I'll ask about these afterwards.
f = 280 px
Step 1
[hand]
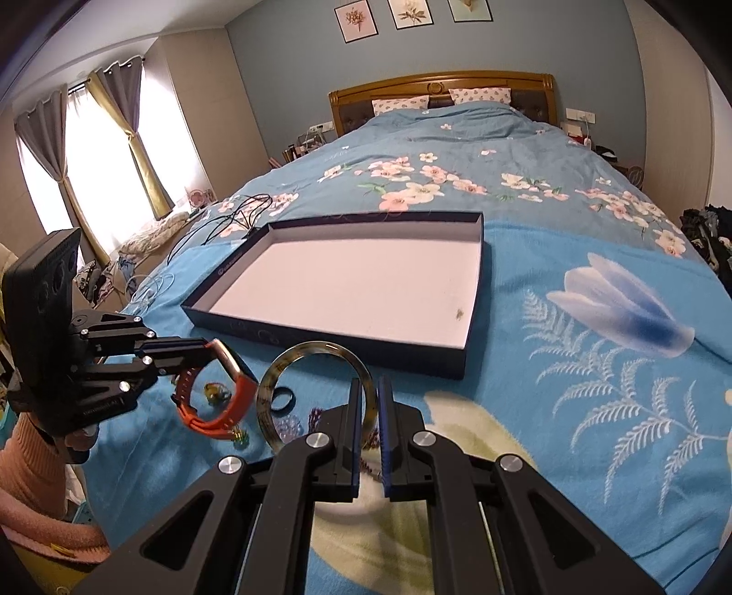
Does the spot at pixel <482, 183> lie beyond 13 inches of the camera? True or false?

true

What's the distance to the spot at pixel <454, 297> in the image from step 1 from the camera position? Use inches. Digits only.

9.0

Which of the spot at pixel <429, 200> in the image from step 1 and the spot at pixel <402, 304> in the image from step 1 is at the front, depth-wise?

spot at pixel <402, 304> in the image from step 1

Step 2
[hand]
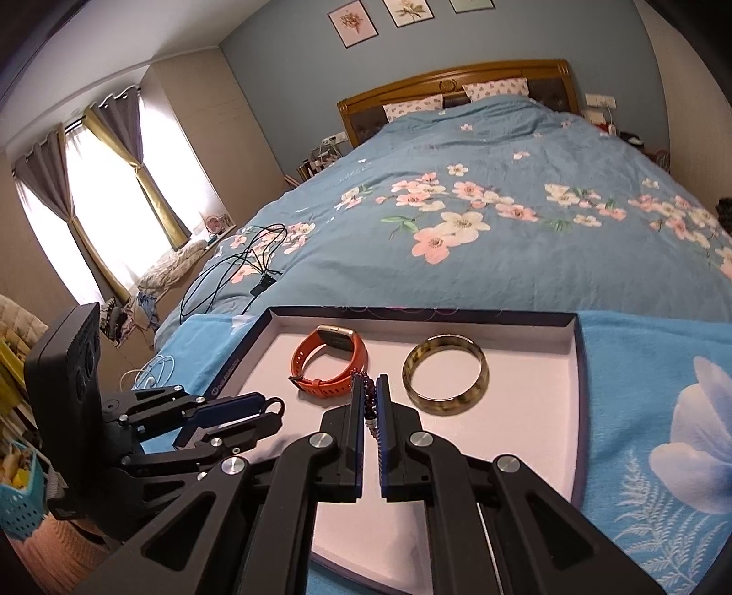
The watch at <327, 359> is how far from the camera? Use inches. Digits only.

10.0

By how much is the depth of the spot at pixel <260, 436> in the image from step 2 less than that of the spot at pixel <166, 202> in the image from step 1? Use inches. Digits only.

68.1

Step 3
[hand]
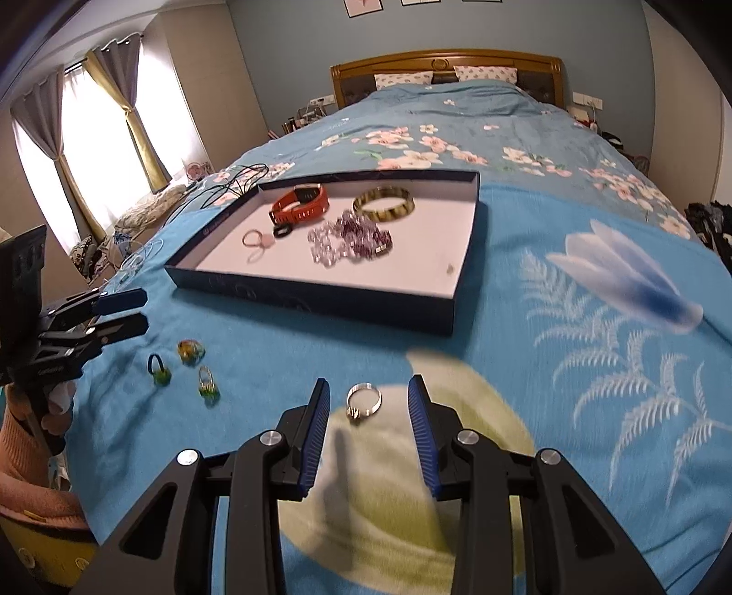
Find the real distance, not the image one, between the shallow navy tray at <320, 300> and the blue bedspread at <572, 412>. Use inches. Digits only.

6.3

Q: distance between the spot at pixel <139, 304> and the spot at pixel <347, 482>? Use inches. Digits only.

9.5

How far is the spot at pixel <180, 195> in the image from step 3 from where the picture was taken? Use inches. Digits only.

70.3

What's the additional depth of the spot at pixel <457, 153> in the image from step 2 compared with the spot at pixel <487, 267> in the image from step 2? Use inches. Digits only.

17.5

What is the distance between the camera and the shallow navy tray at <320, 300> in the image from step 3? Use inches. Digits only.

6.9

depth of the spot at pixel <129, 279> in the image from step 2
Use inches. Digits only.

67.9

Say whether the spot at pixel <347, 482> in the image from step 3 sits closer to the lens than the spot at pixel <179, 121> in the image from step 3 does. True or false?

true

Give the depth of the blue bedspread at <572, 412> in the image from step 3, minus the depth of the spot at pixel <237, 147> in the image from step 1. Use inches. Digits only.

-81.5

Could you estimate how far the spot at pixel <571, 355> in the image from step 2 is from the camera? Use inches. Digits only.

6.3

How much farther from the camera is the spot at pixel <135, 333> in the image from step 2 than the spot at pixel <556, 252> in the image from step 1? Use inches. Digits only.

49.4

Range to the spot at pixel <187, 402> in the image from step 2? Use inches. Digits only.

6.4

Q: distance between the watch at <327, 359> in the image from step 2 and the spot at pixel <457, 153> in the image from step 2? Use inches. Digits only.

35.0

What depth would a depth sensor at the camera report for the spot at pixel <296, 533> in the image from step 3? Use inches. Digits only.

3.9

